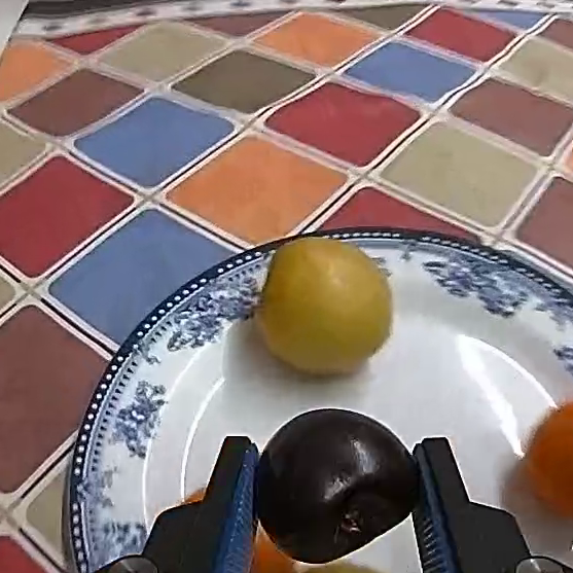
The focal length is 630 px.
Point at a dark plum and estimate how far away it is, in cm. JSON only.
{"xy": [337, 498], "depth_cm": 10.2}
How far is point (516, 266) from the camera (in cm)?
25.8
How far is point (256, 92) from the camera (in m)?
0.362
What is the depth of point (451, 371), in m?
0.236
